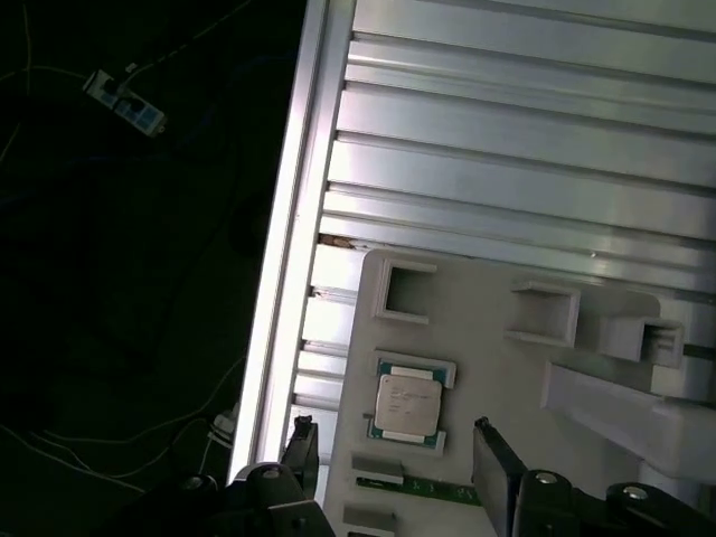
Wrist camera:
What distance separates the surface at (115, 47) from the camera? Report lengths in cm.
118.0
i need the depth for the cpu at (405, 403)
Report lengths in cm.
30.2
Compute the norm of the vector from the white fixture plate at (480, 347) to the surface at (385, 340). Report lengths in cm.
6.8
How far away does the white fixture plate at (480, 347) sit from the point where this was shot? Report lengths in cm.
31.7
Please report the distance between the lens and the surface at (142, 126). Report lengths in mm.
1160
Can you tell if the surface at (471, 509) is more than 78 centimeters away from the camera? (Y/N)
N
